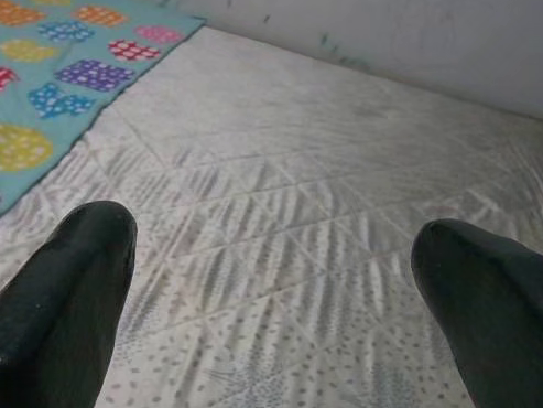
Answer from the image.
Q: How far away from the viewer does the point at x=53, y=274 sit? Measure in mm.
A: 68 millimetres or so.
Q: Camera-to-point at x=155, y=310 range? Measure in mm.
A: 513 millimetres.
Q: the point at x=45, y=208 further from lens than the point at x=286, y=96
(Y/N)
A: N.
